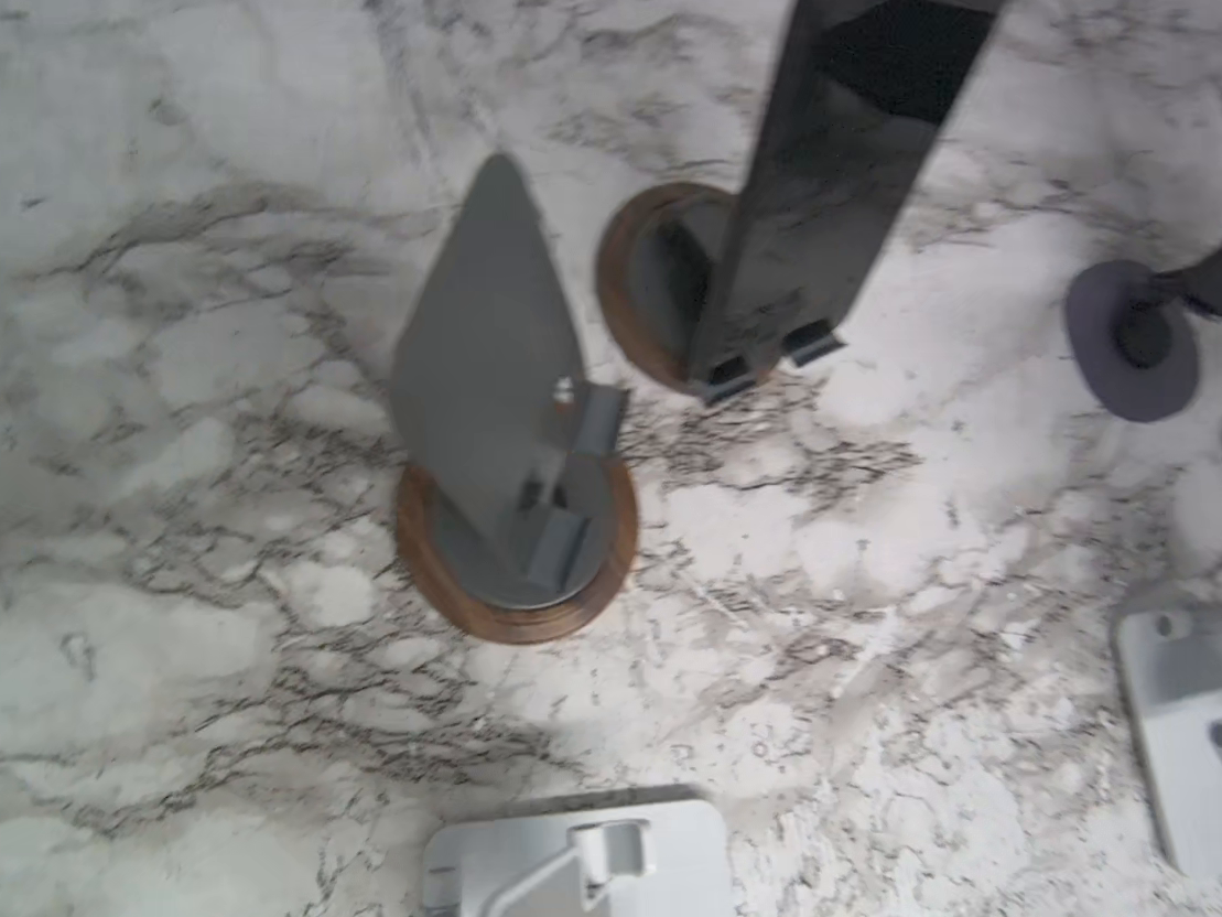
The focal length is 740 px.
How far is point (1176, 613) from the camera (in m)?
0.329
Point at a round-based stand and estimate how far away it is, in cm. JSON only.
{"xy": [1133, 343], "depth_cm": 37.5}
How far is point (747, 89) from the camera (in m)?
0.356
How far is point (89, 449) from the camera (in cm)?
26.0
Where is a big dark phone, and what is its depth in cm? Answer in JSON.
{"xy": [898, 8], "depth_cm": 17.6}
